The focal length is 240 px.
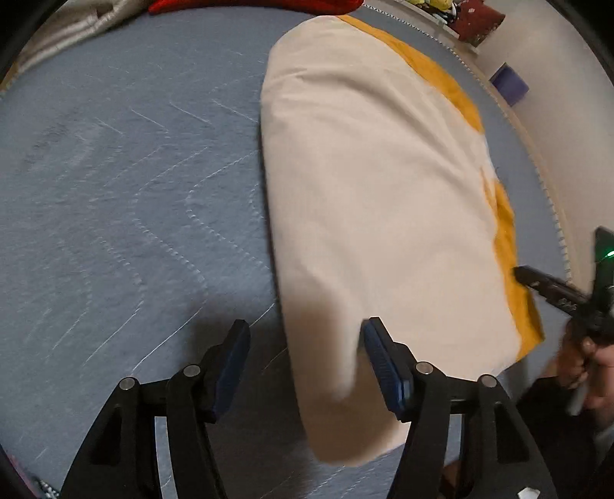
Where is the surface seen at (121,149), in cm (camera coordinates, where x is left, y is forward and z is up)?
(16.4, 14.5, 9.9)

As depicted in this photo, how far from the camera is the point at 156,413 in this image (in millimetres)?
61

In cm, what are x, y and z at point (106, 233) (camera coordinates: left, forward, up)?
(15.2, 13.2, 2.0)

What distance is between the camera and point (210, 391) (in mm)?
68

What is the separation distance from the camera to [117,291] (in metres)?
0.127

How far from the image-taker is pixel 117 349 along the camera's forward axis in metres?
0.118

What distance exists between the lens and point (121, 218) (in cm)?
13.7

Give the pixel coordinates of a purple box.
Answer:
[506,84]

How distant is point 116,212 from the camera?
137 mm

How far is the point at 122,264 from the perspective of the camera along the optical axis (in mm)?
132

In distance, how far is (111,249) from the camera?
0.431 feet

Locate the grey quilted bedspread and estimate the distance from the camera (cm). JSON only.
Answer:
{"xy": [114, 191], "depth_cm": 13.9}
